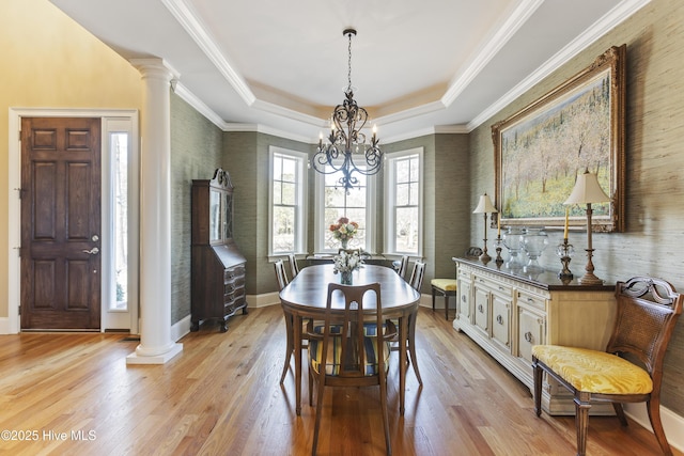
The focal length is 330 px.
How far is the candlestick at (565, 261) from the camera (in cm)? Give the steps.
Edges: (565, 238), (565, 279)
Real span ≈ 31.8 cm
Span in pixels = 279 - 238 = 41 px
Depth = focal length × real span / span in pixels = 330 × 31.8 / 41 = 256.0 cm
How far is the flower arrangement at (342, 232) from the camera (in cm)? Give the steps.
Edges: (329, 225), (347, 246)
Real span ≈ 26.2 cm
Span in pixels = √((347 - 329)² + (246 - 225)²) = 28 px
Depth = focal length × real span / span in pixels = 330 × 26.2 / 28 = 308.8 cm
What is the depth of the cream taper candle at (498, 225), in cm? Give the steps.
Edges: (498, 212), (498, 239)
Real span ≈ 33.0 cm
Span in pixels = 239 - 212 = 27 px
Depth = focal length × real span / span in pixels = 330 × 33.0 / 27 = 403.3 cm
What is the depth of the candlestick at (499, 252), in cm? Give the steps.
Edges: (499, 235), (499, 266)
Real span ≈ 35.5 cm
Span in pixels = 266 - 235 = 31 px
Depth = focal length × real span / span in pixels = 330 × 35.5 / 31 = 377.9 cm
